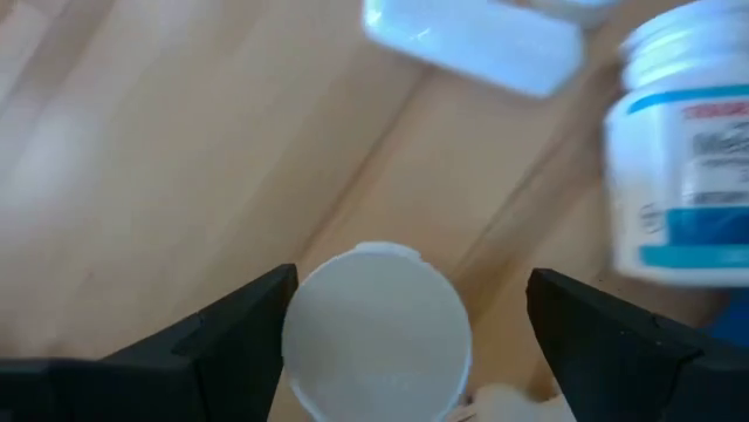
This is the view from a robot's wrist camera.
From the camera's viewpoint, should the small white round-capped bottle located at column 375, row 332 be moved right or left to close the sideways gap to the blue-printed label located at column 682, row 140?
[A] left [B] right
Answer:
[B]
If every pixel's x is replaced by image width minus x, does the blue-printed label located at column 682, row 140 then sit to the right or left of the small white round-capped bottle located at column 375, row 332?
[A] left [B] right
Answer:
[A]
